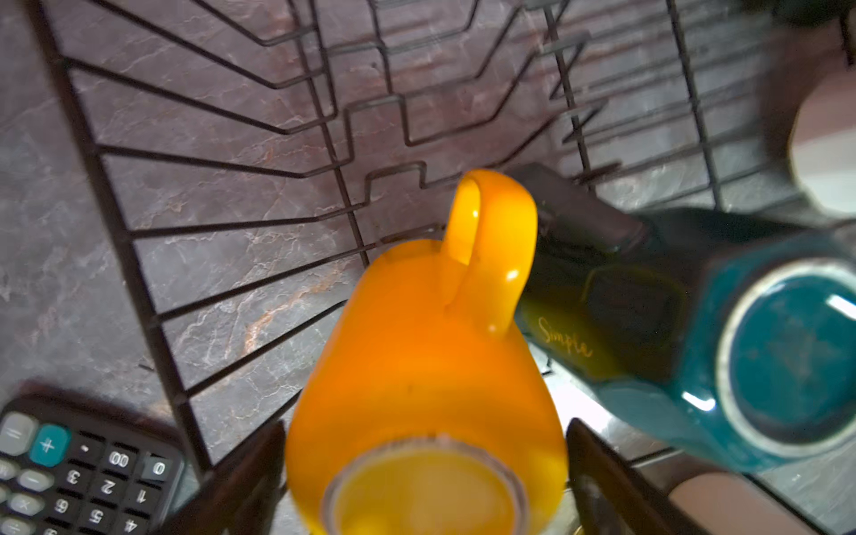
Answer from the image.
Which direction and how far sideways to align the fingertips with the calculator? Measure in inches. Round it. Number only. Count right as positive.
-8
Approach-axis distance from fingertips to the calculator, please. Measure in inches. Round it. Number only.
2
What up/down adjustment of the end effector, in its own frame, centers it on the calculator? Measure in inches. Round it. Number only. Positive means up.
-4
